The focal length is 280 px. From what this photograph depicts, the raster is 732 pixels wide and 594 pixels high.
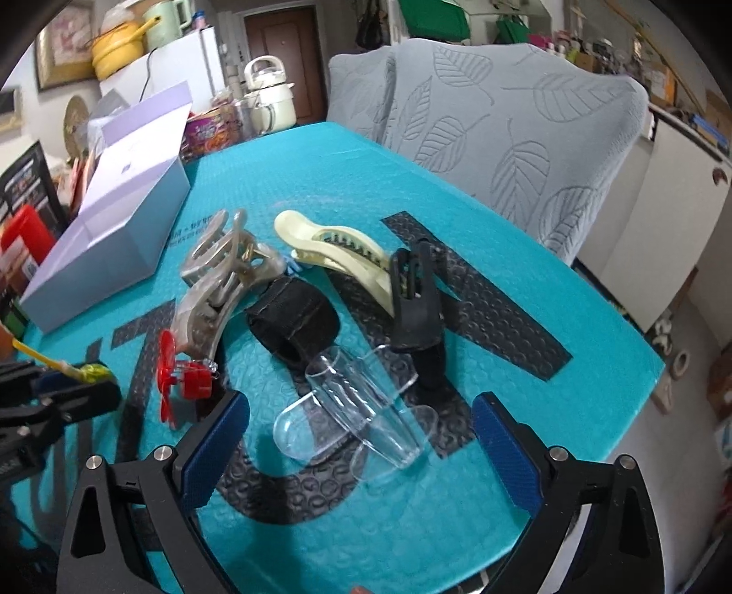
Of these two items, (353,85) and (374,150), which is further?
(353,85)

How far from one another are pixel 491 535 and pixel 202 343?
164 millimetres

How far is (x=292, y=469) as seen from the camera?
0.106 m

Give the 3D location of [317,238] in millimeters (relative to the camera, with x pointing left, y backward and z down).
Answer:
(24, -151, -41)

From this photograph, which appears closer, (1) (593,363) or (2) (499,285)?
(1) (593,363)

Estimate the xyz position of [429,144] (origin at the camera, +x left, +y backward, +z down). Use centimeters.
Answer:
(-11.2, -38.4, -26.9)

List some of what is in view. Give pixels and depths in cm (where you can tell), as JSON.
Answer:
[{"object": "clear plastic clip", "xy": [362, 411]}, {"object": "dark clip", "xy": [417, 302], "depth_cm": 11.9}]

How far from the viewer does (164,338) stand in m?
0.108

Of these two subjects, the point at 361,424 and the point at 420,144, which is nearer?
the point at 361,424

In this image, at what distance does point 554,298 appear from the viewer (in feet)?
0.458

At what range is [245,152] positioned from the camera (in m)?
0.384

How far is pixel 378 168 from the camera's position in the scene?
28.2 cm

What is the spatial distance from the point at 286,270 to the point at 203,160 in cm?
40.2

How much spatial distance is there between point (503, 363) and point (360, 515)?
0.311ft

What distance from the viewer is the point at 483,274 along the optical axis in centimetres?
16.4

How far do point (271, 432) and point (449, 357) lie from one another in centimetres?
9.3

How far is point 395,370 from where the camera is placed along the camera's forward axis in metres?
0.133

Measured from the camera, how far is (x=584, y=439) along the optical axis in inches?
3.42
